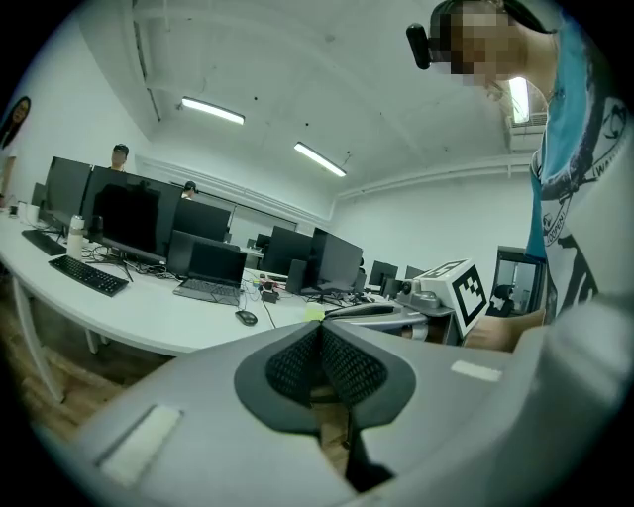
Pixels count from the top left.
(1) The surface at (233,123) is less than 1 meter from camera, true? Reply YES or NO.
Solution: NO.
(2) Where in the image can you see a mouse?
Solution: (246,318)
